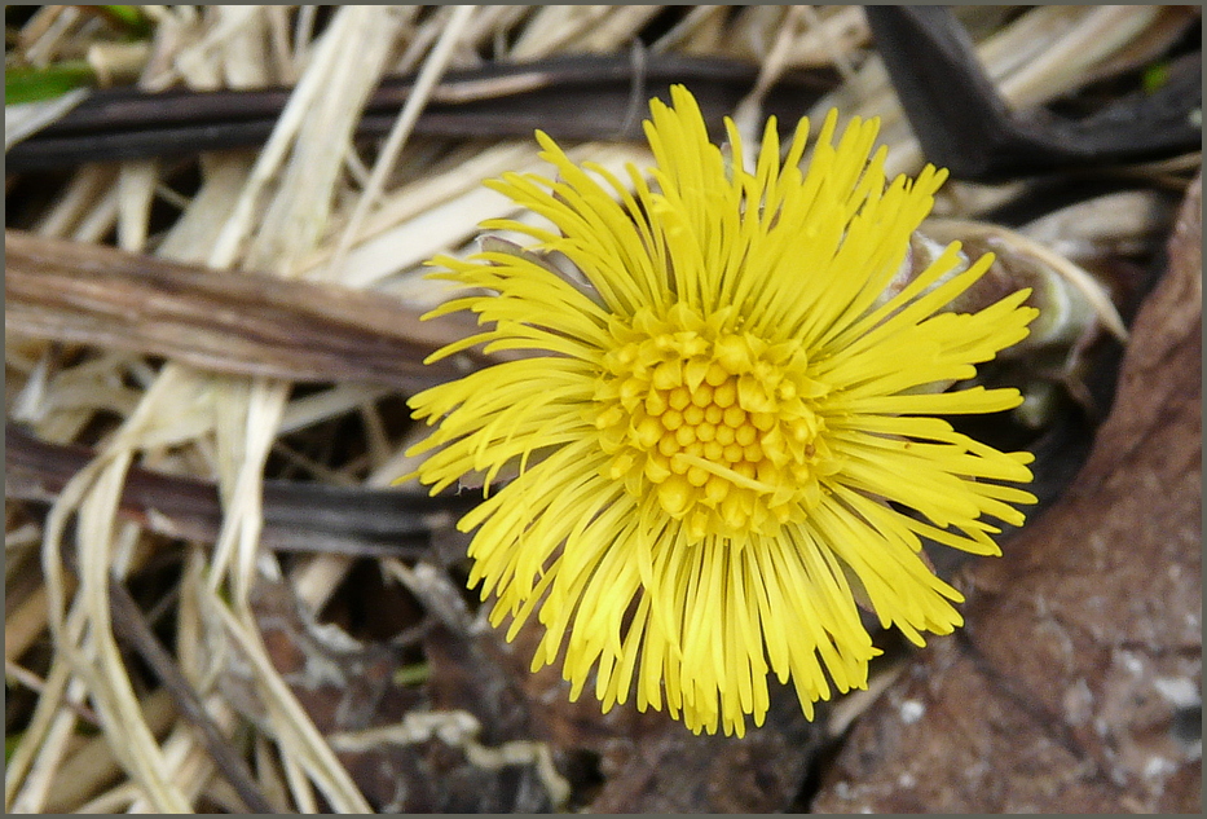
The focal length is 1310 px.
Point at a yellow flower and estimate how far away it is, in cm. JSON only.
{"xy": [721, 418], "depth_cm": 5.5}
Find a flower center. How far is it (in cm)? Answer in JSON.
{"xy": [713, 421], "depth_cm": 5.5}
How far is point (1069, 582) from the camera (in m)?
0.066
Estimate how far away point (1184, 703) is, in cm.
6.5
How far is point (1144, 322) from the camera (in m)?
0.065
